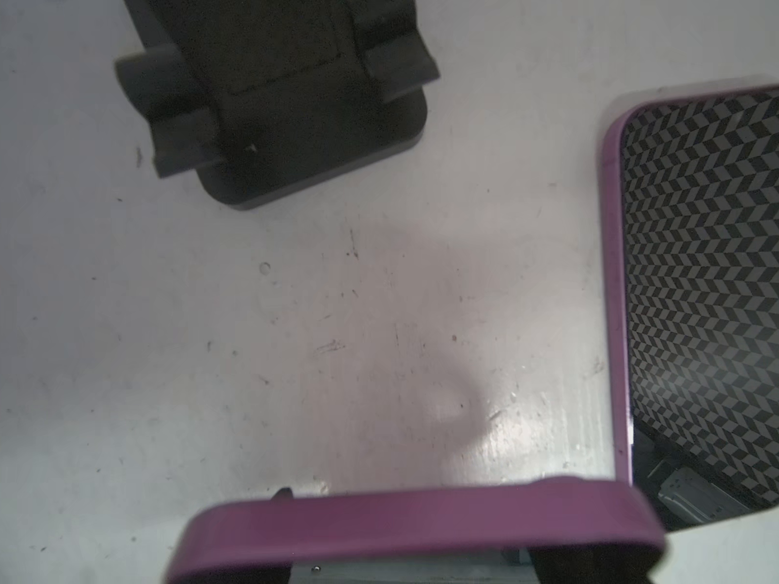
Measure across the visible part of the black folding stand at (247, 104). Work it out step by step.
Real span ≈ 7.4 cm
Opposite edges: (132, 104), (426, 104)
Apparent span = 426 - 132 = 294 px
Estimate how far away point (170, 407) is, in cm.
11.0
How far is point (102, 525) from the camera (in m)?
0.11
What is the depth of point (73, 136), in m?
0.10
